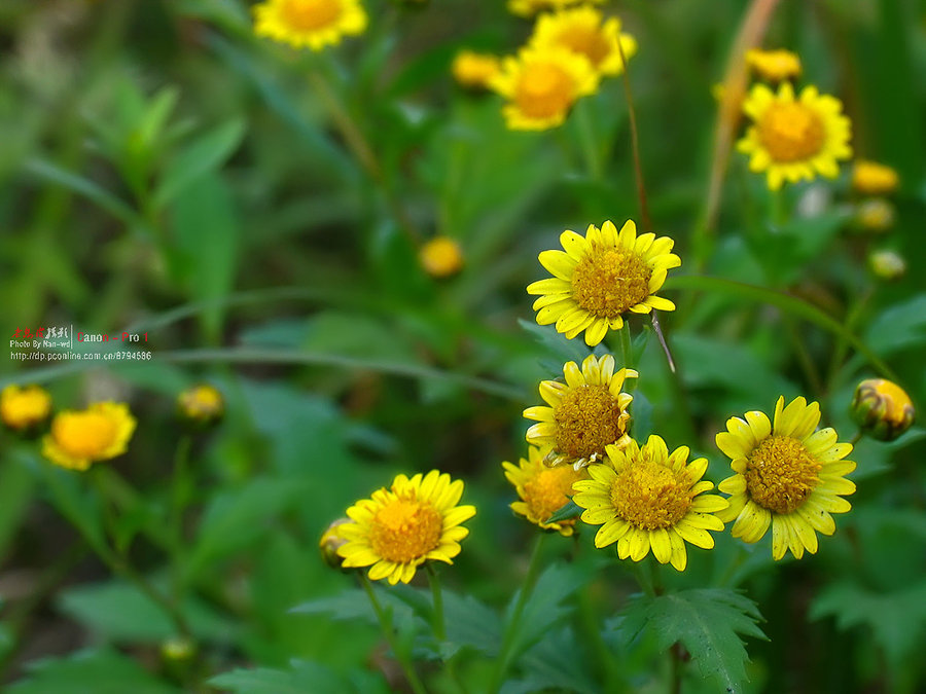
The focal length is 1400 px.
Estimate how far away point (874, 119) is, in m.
0.365
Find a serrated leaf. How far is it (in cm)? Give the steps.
Position in the image: (543, 606)
Edges: (511, 661), (572, 567)
Apparent size = √((572 − 511)² + (661 − 567)²) = 112 px
Physical size ≈ 1.8 cm
Depth = focal length × physical size ÷ apparent size = 1400 × 1.8 ÷ 112 = 22.5 cm
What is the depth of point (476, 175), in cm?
36.9
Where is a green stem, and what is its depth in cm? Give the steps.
Position in the image: (178, 514)
Edges: (174, 603), (184, 434)
Apparent size = √((184 − 174)² + (603 − 434)²) = 169 px
Physical size ≈ 3.5 cm
Depth = focal length × physical size ÷ apparent size = 1400 × 3.5 ÷ 169 = 29.0 cm
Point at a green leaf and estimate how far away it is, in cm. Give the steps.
Position in the image: (138, 615)
Edges: (58, 600), (235, 629)
Apparent size = √((235 − 58)² + (629 − 600)²) = 179 px
Physical size ≈ 4.1 cm
Depth = focal length × physical size ÷ apparent size = 1400 × 4.1 ÷ 179 = 32.1 cm
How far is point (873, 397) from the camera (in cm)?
22.7
